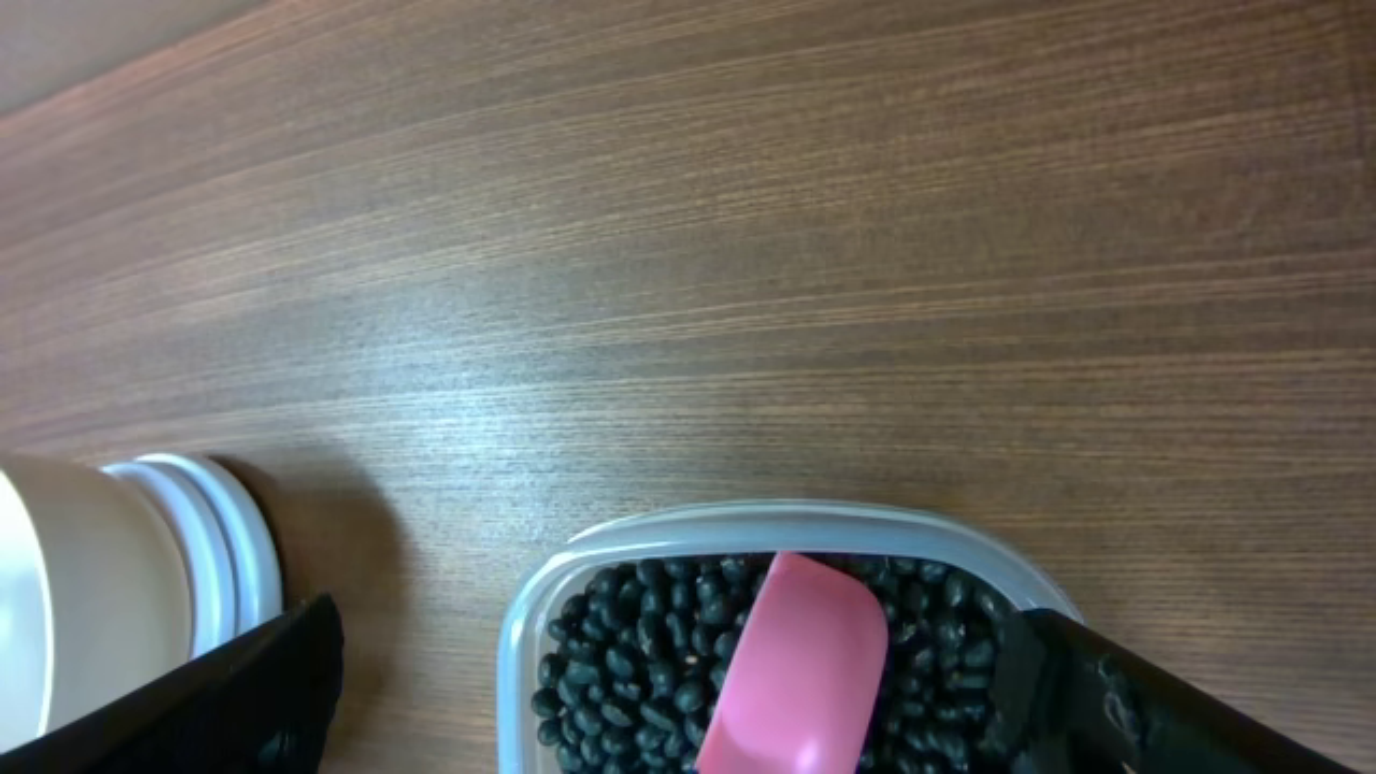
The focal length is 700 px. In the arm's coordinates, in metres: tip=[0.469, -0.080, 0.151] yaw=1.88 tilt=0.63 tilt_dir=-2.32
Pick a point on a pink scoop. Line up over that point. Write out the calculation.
Pink scoop: pixel (796, 706)
Where the gripper would land: (803, 557)
Gap right in the image ≈ 0.000 m
Gap up in the image ≈ -0.034 m
Image right, in the arm's axes = (cos(yaw), sin(yaw)) = (cos(1.88), sin(1.88)) = (-0.304, 0.953)
Image up, in the arm's axes = (-sin(yaw), cos(yaw)) = (-0.953, -0.304)
Move = gap right × image right + gap up × image up = 0.000 × (-0.304, 0.953) + (-0.034) × (-0.953, -0.304) = (0.032, 0.010) m
Goal = tip + move = (0.469, -0.080) + (0.032, 0.010) = (0.501, -0.070) m
Length of the move = √(0.032² + 0.010²) = 0.034 m
Already lined up (within 0.02 m)? 0.034 ≥ 0.02, so no
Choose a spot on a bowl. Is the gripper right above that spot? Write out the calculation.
Bowl: pixel (753, 525)
Where the gripper would land: (803, 557)
Gap right in the image ≈ -0.013 m
Gap up in the image ≈ 0.008 m
Image right, in the arm's axes = (cos(yaw), sin(yaw)) = (cos(1.88), sin(1.88)) = (-0.304, 0.953)
Image up, in the arm's axes = (-sin(yaw), cos(yaw)) = (-0.953, -0.304)
Move = gap right × image right + gap up × image up = -0.013 × (-0.304, 0.953) + 0.008 × (-0.953, -0.304) = (-0.004, -0.015) m
Goal = tip + move = (0.469, -0.080) + (-0.004, -0.015) = (0.465, -0.095) m
Length of the move = √((-0.004)² + (-0.015)²) = 0.016 m
Lined up (within 0.02 m)? 0.016 < 0.02, so yes
